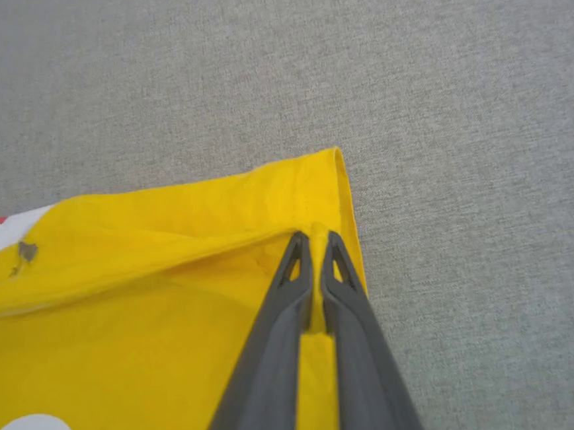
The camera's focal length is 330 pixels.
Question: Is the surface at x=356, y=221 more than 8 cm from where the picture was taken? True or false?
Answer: true

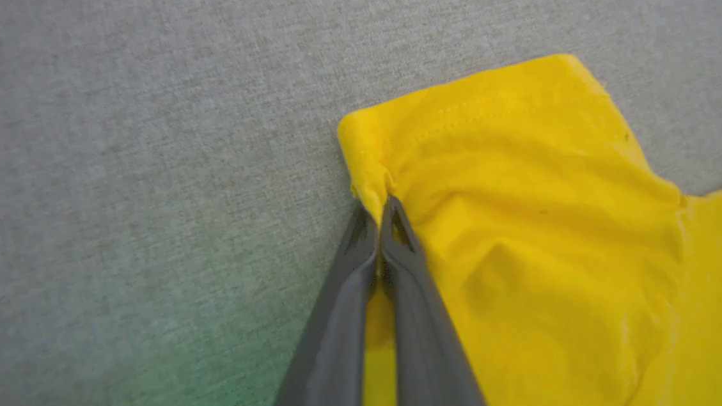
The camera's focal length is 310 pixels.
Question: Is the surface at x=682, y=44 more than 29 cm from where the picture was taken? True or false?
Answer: false

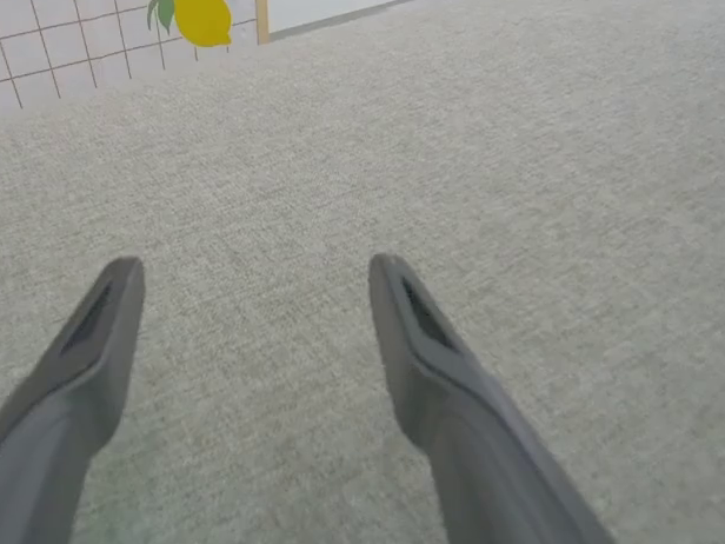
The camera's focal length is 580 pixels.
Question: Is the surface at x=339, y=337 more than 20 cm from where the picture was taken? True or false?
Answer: false

